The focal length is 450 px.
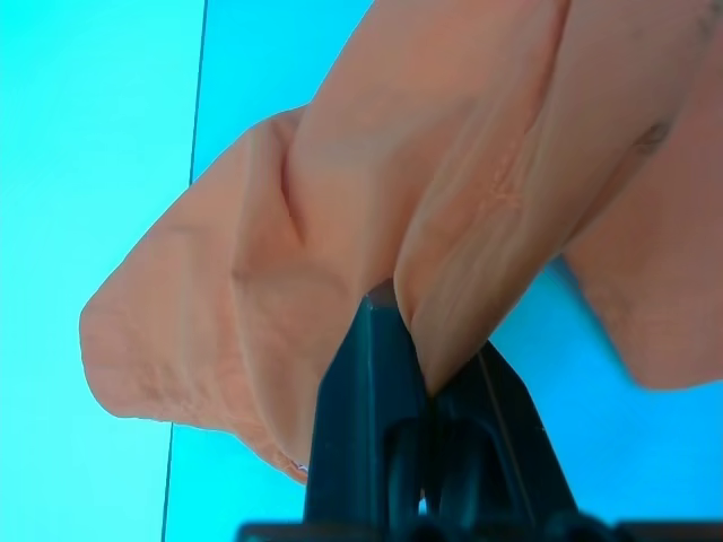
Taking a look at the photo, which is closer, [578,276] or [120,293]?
[578,276]

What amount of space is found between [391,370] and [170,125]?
0.248 meters

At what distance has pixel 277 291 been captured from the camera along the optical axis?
0.131 meters

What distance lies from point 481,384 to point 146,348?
17.5 cm

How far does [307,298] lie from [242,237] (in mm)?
34

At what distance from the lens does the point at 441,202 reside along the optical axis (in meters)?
0.073

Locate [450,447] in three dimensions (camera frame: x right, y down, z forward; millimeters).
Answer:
(13, 25, 62)

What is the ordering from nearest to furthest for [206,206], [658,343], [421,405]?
[421,405], [658,343], [206,206]

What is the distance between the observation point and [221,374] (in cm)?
16.3

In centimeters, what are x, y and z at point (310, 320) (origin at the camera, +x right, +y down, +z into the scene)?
(-1.4, 1.4, 12.5)

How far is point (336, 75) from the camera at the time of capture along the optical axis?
0.156 meters

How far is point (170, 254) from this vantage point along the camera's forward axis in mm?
193

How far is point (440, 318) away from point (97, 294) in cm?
19.7

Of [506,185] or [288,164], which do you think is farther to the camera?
[288,164]

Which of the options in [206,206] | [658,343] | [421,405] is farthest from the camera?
[206,206]

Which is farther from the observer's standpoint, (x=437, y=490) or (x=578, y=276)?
(x=578, y=276)

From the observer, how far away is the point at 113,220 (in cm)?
26.7

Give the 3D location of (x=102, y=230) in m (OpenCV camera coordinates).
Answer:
(-0.156, -0.025, 0.270)

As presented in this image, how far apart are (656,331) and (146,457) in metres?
0.244

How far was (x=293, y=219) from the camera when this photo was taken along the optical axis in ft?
0.478

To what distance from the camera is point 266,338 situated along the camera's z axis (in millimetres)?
126

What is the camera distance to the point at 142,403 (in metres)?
0.197

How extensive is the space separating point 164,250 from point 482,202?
6.41 inches
